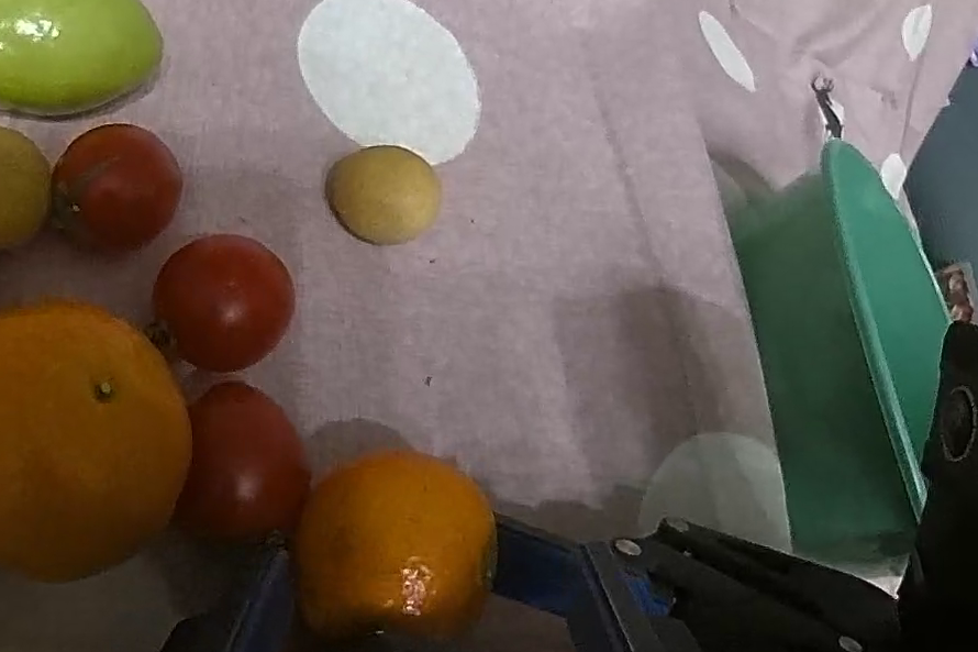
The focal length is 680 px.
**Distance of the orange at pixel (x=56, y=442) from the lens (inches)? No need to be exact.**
3 inches.

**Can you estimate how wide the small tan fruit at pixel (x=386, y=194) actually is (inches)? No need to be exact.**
1 inch.

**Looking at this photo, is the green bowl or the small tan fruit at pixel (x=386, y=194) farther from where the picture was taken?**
The green bowl.

